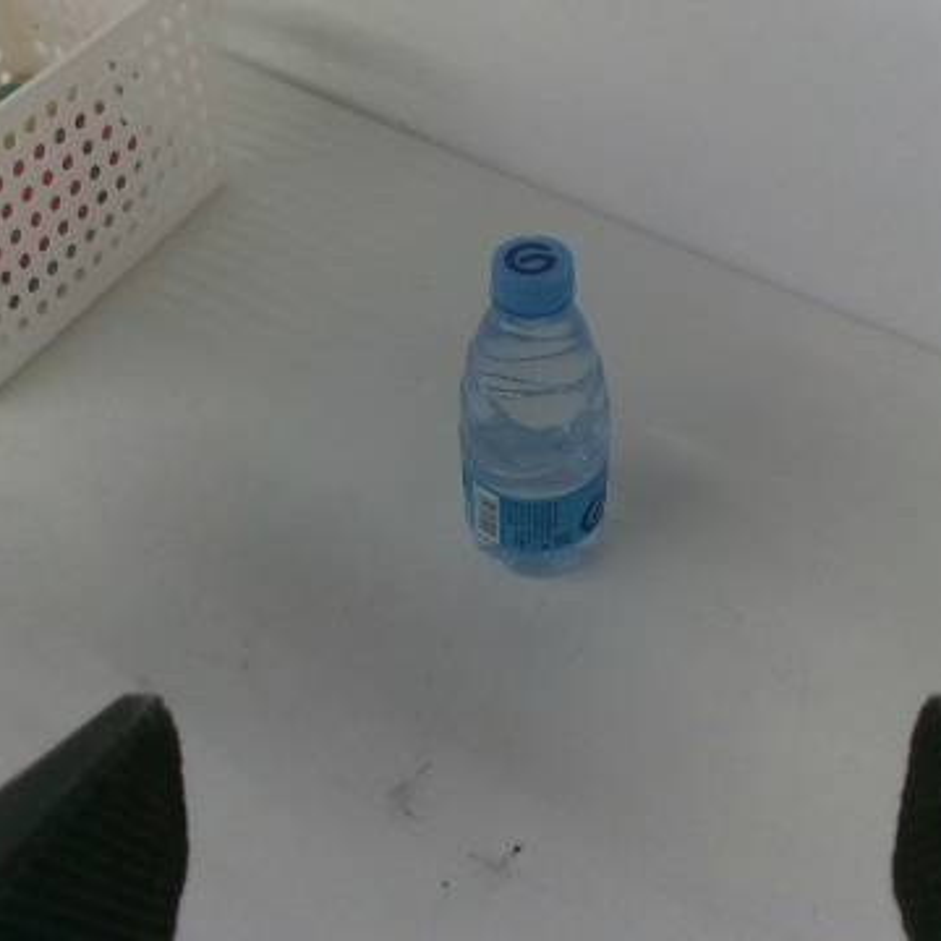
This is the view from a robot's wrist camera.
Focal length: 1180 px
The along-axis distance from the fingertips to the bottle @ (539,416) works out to 34.4 cm.
